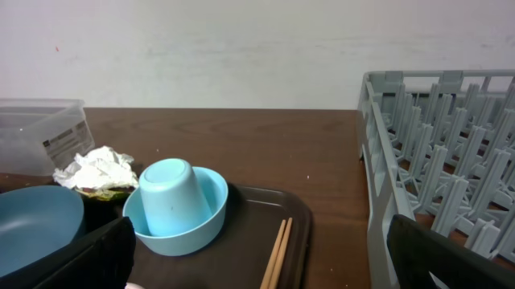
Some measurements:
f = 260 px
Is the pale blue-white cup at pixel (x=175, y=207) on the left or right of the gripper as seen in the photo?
left
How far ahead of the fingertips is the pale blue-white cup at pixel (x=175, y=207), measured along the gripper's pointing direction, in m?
0.141 m
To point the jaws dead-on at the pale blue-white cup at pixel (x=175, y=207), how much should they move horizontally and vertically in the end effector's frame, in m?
0.081 m left; 0.098 m down
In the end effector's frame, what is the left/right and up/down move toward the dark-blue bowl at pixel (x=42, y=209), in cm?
28.5 cm left; 15.3 cm down
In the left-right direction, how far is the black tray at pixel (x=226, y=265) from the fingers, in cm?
3.1 cm left
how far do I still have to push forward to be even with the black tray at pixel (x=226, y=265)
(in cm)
12.4 cm
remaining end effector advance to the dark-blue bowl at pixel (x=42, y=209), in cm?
20.3 cm
